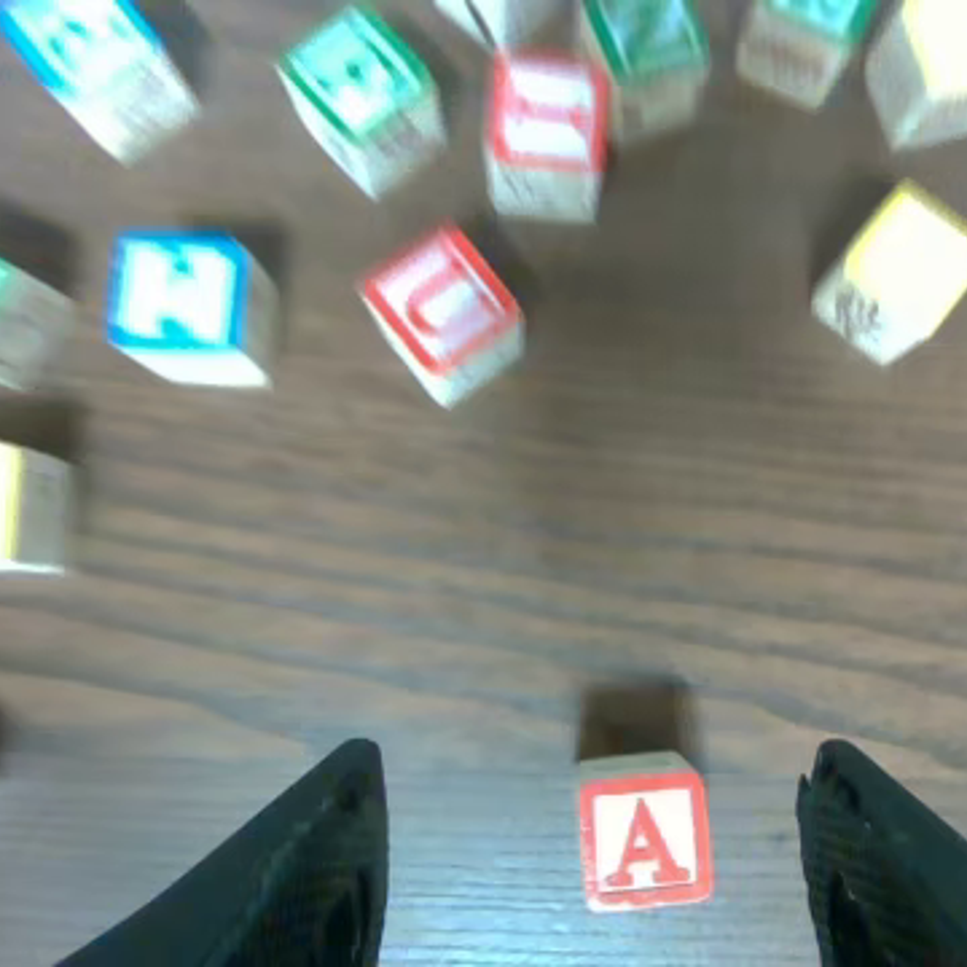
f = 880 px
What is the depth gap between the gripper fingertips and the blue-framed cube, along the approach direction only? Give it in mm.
144 mm.
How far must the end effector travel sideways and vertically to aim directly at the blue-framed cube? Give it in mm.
Left: 100 mm / up: 19 mm.
